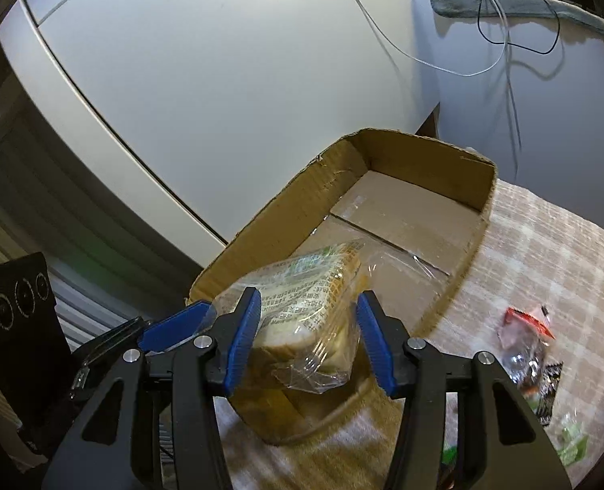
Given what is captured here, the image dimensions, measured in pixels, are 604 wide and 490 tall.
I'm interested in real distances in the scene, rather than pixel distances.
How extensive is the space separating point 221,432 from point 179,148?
0.289 metres

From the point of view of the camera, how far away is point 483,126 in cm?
46.5

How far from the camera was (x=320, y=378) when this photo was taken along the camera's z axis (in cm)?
10.3

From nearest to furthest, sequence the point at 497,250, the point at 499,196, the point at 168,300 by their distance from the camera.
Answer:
the point at 497,250 → the point at 499,196 → the point at 168,300

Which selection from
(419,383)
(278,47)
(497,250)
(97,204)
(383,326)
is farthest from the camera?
(97,204)

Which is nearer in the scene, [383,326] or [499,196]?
[383,326]

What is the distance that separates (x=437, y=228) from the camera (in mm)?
206

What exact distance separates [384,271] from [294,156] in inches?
7.64

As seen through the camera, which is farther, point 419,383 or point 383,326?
point 383,326

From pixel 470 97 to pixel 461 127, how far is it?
0.108 m

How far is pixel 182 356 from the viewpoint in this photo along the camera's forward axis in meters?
0.068

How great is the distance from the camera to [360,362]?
0.172 meters

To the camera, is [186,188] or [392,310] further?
[186,188]

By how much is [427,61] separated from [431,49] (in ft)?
0.144

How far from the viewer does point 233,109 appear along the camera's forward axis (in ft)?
0.768

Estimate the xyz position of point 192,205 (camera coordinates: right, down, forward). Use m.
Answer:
(-0.121, -0.043, 0.253)

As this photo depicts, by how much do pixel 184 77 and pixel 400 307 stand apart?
0.293 metres

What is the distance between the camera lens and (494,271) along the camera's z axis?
16.1cm

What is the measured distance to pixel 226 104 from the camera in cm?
22.6

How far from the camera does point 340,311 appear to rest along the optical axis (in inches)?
4.27

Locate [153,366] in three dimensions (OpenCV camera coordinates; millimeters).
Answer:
(-51, 42, 66)

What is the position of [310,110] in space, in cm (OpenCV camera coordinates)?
(1.1, -18.1, 29.7)
